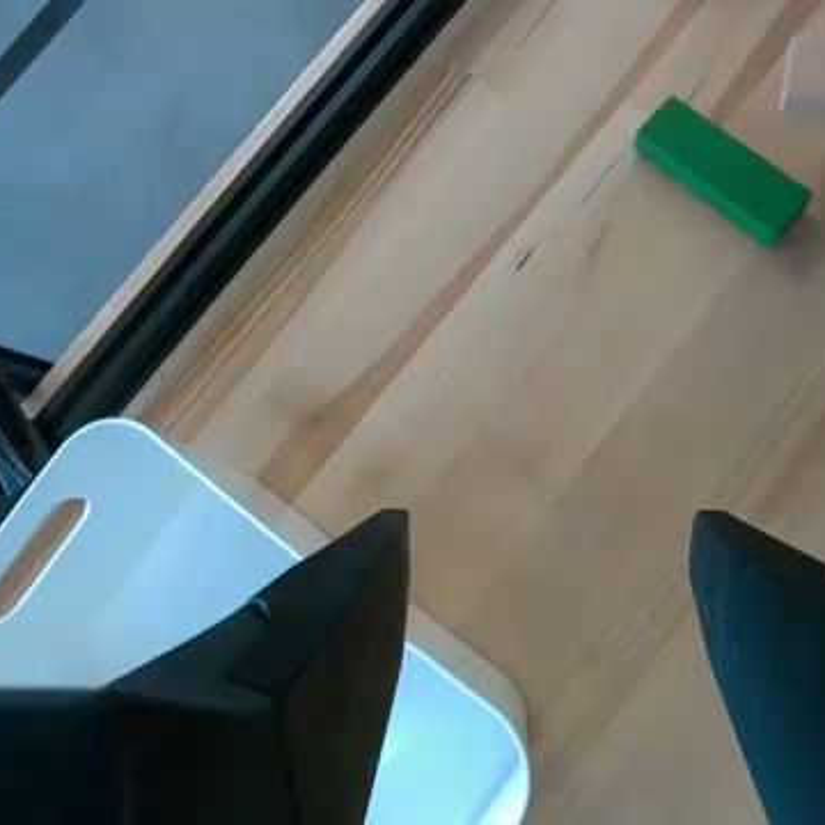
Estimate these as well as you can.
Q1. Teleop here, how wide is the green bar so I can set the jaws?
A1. about 0.028 meters

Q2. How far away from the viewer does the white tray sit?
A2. about 0.323 meters

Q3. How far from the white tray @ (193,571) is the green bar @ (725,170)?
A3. about 0.284 meters

